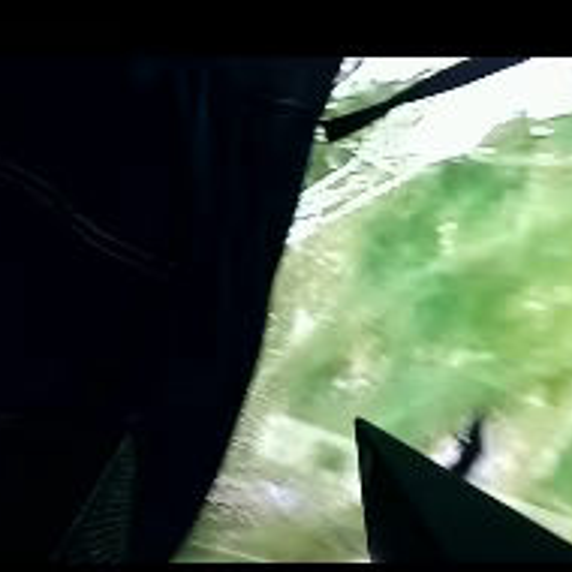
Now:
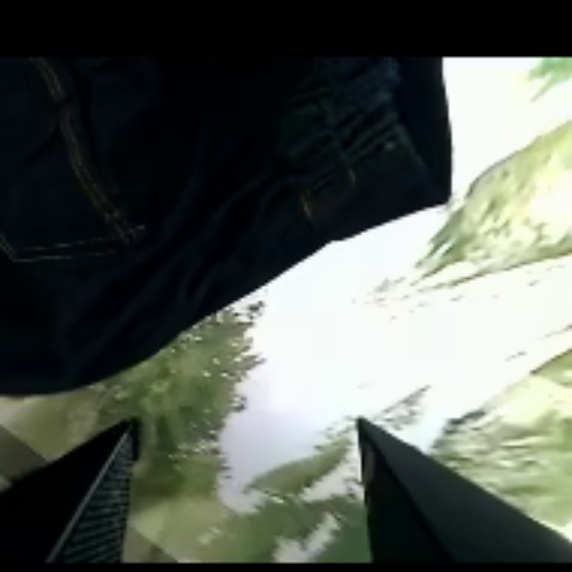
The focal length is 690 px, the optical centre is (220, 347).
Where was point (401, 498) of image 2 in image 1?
on the gripper
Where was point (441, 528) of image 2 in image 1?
on the gripper
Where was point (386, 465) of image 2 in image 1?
on the gripper
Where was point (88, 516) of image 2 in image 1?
on the gripper
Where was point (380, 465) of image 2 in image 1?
on the gripper
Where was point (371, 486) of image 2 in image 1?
on the gripper
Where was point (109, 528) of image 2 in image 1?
on the gripper
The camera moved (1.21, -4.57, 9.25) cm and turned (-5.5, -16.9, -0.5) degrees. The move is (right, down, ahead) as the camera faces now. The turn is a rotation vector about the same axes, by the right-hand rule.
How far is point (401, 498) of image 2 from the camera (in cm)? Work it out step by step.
Match in image 1: it moves with the camera, so can't triangulate
Depth by eye ≈ 13.3 cm
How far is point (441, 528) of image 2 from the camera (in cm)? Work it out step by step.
Match in image 1: it moves with the camera, so can't triangulate
Depth by eye ≈ 11.6 cm
